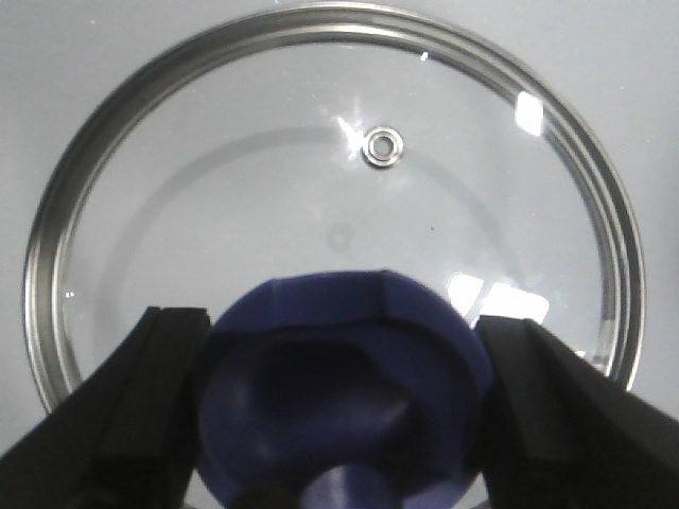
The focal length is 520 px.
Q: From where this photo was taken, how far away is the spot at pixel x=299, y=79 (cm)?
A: Approximately 18.9 cm
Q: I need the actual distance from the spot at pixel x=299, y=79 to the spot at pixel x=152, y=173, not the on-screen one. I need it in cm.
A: Approximately 6.5 cm
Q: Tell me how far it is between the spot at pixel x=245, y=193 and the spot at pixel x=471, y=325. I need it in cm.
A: Approximately 10.3 cm
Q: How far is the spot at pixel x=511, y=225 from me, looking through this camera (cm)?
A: Approximately 20.1 cm
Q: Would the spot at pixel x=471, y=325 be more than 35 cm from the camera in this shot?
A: Nope
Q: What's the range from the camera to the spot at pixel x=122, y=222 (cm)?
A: Approximately 19.9 cm
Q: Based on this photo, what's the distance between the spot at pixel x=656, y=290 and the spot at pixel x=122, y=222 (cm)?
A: Approximately 21.1 cm
